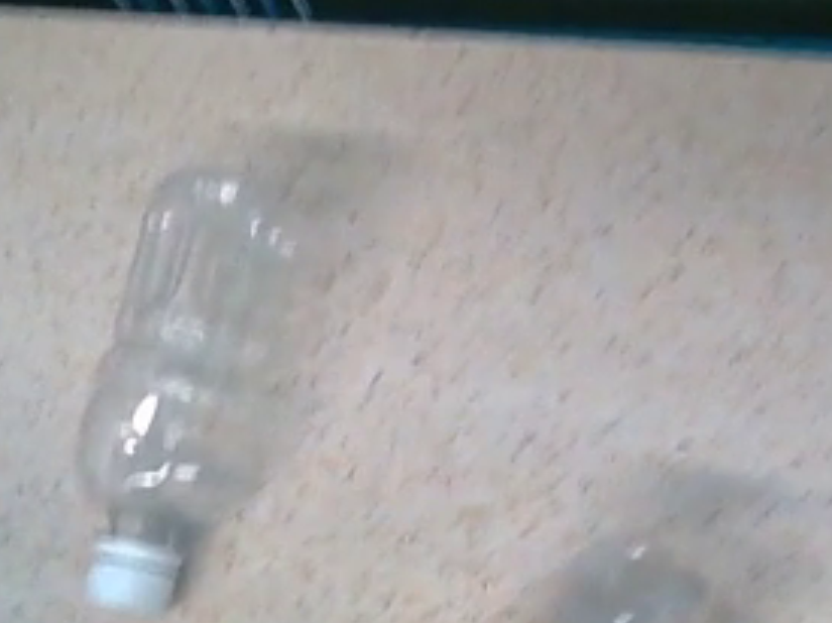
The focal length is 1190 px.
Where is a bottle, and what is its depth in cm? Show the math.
Location: (180, 418)
Opposite edges: (124, 608), (252, 185)
Apparent size = √((252 − 124)² + (608 − 185)²) = 442 px
Real size ≈ 15.9 cm
Distance from the camera = focal length × real size / apparent size = 1190 × 15.9 / 442 = 42.8 cm
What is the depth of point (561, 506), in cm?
42.0
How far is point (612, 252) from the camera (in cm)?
46.9
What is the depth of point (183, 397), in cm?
41.5
